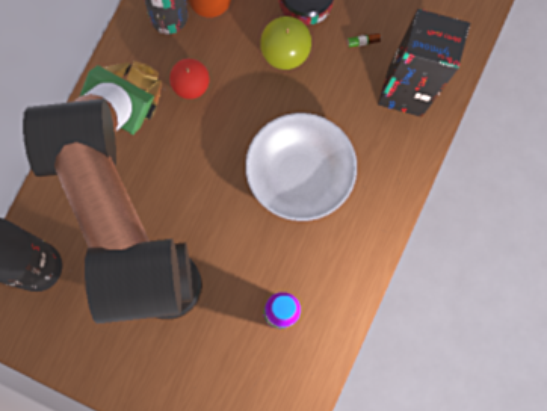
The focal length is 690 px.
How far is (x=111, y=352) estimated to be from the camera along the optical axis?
38.48 inches

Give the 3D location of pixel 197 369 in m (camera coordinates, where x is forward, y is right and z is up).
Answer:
(0.978, -0.110, -0.237)

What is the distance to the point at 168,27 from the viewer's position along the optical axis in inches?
41.75

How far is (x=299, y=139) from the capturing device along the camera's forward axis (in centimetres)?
104.8

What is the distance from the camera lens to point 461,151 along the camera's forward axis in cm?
194.2

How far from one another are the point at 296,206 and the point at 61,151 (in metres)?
0.415

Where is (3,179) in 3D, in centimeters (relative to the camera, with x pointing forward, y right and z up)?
(176.0, -70.4, 7.0)

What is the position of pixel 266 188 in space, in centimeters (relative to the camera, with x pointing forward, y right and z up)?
(102.8, -1.1, 2.6)

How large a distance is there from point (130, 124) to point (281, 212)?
26.4cm

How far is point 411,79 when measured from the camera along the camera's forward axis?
959 millimetres

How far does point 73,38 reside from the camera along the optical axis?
71.32 inches

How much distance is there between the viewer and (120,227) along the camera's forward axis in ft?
2.188

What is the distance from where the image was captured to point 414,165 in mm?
1057

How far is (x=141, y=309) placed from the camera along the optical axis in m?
0.646
